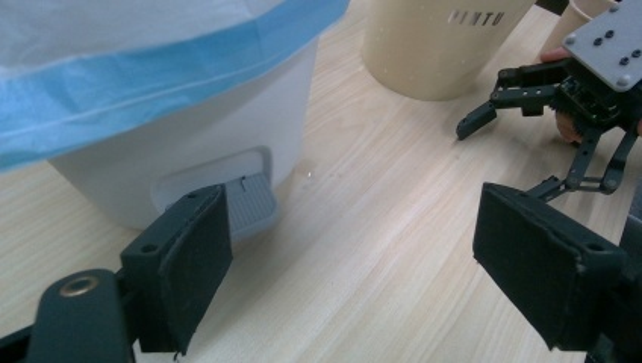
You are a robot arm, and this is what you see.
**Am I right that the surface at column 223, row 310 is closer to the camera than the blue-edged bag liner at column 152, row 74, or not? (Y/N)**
N

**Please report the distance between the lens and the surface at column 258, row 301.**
Close to 220mm.

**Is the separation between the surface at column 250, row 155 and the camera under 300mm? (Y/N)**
Y

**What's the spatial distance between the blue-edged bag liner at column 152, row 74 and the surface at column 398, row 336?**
~208mm

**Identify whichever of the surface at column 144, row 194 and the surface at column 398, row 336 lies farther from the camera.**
Farther: the surface at column 398, row 336

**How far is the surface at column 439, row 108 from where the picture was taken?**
The surface at column 439, row 108 sits about 348mm away.

